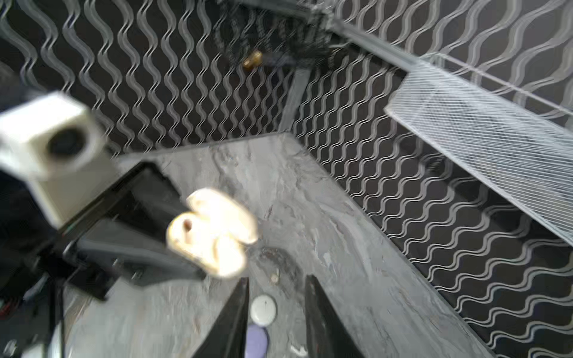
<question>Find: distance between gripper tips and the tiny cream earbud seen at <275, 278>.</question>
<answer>15.2 inches</answer>
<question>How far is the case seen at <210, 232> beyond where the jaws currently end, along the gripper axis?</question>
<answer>1.7 inches</answer>
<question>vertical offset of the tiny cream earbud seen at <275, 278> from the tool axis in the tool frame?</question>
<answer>down by 12.0 inches</answer>
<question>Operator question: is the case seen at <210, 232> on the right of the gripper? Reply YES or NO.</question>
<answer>NO</answer>
